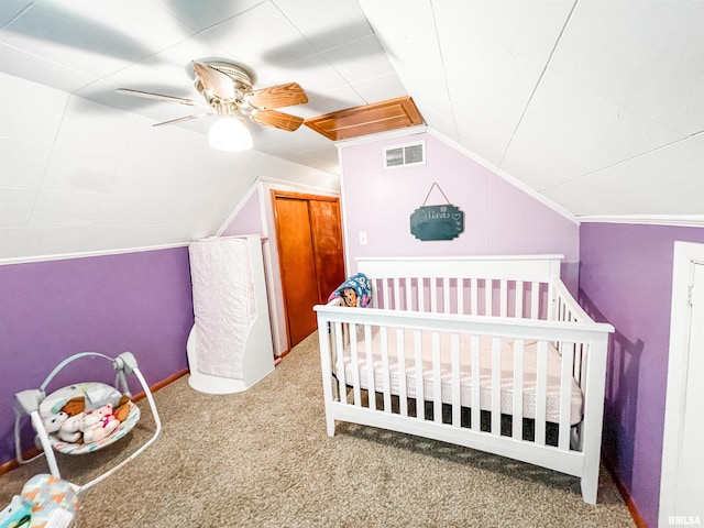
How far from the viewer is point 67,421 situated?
169 centimetres

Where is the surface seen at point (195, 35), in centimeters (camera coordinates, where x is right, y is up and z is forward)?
(-60, 87, 109)

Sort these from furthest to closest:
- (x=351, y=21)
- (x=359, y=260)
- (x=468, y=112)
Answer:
(x=359, y=260), (x=468, y=112), (x=351, y=21)

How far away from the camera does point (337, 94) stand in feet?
5.49

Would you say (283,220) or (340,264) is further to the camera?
(340,264)

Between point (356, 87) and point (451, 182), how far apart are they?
3.51 ft

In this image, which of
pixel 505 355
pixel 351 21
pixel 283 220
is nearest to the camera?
pixel 351 21

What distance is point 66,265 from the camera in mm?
2021

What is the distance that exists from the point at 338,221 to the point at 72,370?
314 centimetres

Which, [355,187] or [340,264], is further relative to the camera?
[340,264]

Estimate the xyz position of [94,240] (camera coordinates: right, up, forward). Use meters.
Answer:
(-1.87, 0.17, 2.08)

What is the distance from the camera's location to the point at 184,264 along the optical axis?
2807 mm

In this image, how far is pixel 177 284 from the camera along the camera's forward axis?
2.75 m

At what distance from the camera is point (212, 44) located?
116 centimetres

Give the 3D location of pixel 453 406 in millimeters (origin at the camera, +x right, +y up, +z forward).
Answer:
(533, -746, 1499)

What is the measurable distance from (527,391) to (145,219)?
2781 mm

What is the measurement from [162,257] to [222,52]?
2.02 meters

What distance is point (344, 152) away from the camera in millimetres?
2555

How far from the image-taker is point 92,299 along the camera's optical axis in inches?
85.2

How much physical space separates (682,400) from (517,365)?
0.50 metres

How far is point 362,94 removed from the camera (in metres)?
1.68

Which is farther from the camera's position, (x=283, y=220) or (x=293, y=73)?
(x=283, y=220)

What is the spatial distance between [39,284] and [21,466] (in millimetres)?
1132
